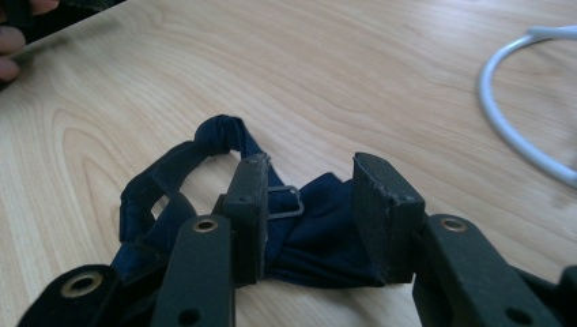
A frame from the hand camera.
[request] Find a dark cloth strap and give the pixel.
[reply] x=184, y=162
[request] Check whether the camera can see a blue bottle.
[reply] no
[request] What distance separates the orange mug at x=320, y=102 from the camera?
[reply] not visible
[request] distance from camera to point x=524, y=198?
[reply] 12.1 centimeters
